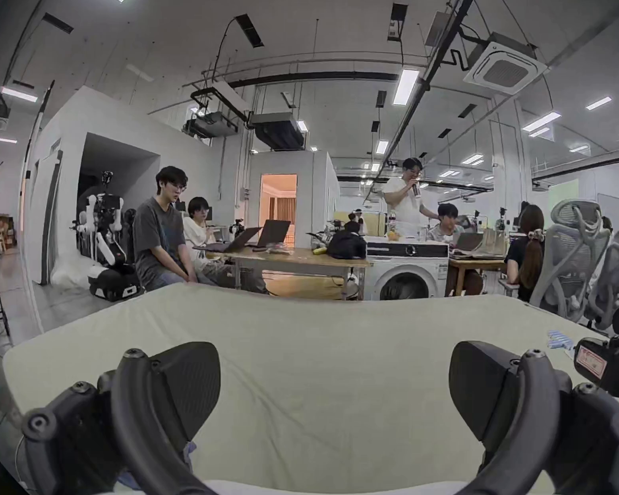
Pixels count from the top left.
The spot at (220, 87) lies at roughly 327.1cm from the camera.
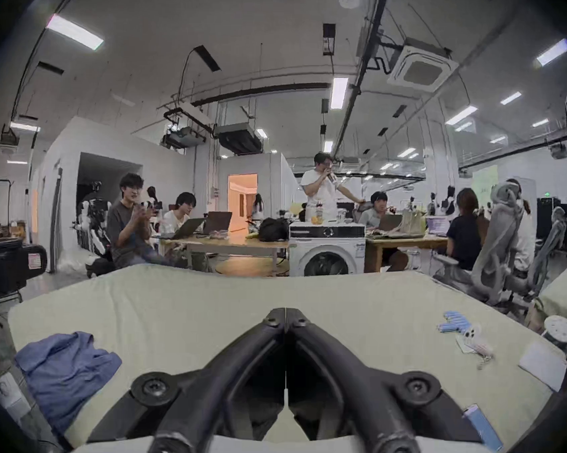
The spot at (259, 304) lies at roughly 72.3cm from the camera.
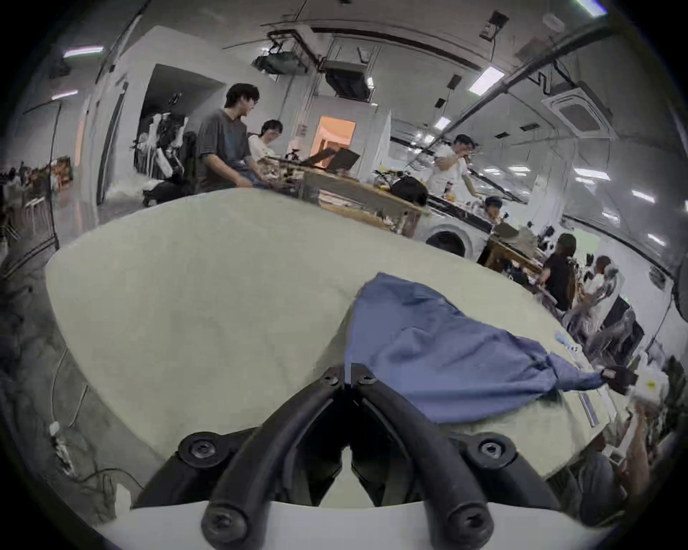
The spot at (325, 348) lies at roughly 27.1cm from the camera.
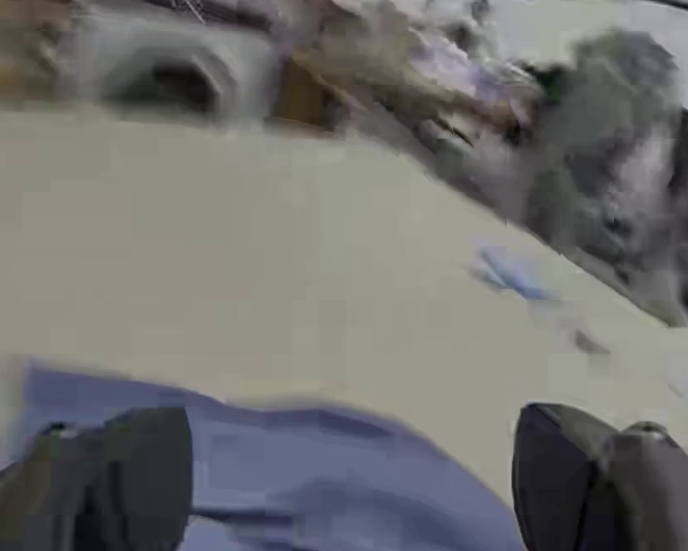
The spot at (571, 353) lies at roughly 61.5cm from the camera.
